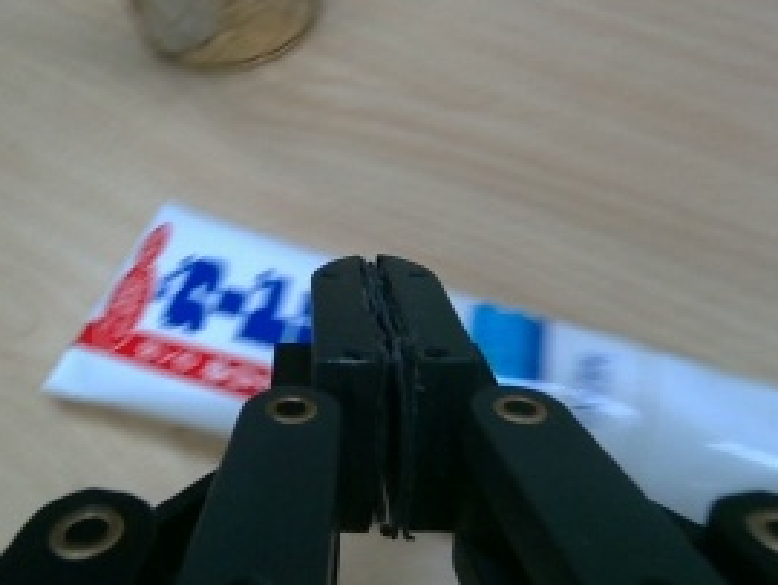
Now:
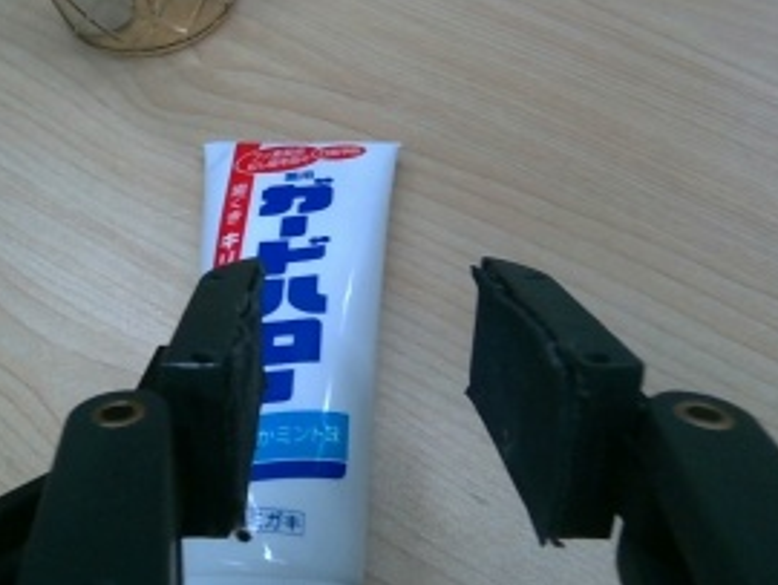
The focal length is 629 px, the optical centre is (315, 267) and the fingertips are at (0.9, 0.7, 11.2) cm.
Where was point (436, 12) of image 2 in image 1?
[530, 22]
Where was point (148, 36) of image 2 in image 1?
[228, 50]
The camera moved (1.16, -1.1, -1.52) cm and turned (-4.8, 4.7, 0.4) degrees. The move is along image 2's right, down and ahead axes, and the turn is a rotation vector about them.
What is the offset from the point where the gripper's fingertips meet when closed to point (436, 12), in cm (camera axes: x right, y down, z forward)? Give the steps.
In image 1: (530, 22)
Lens distortion: small
Without the rotation = (530, 22) rotated by (4.8, -4.7, -0.4) degrees = (479, -35)
Disparity in y = -35 - 12 = -47 px
Pixels from centre = -35 - 267 = -302 px
Depth = (focal length * move down - pixels from centre * move ahead) / disparity = (629 * (-1.1) - (-302) * (-1.52)) / (-47) = (-691.9 - 459.04) / (-47) = -1150.94 / (-47) = 24.5 cm
Right of the camera = (x - centre x) * depth / focal length = (436 - 315) * 24.5 / 629 = 4.7 cm
Down from the camera = (y - centre y) * depth / focal length = (12 - 267) * 24.5 / 629 = -9.9 cm
Offset = (right, down, depth) - fingertips = (4.7, -9.9, 24.5) - (0.9, 0.7, 11.2) = (3.8, -10.6, 13.3) cm
Between the fingers? no
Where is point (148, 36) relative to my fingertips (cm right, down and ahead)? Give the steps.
In image 1: (228, 50)
Lens distortion: small
Without the rotation = (228, 50) rotated by (4.8, -4.7, -0.4) degrees = (169, -14)
Disparity in y = -14 - 36 = -50 px
Pixels from centre = -14 - 267 = -281 px
Depth = (focal length * move down - pixels from centre * move ahead) / disparity = (629 * (-1.1) - (-281) * (-1.52)) / (-50) = (-691.9 - 427.12) / (-50) = -1119.02 / (-50) = 22.4 cm
Right of the camera = (x - centre x) * depth / focal length = (148 - 315) * 22.4 / 629 = -5.9 cm
Down from the camera = (y - centre y) * depth / focal length = (36 - 267) * 22.4 / 629 = -8.2 cm
Offset = (right, down, depth) - fingertips = (-5.9, -8.2, 22.4) - (0.9, 0.7, 11.2) = (-6.8, -8.9, 11.2) cm
Between the fingers? no
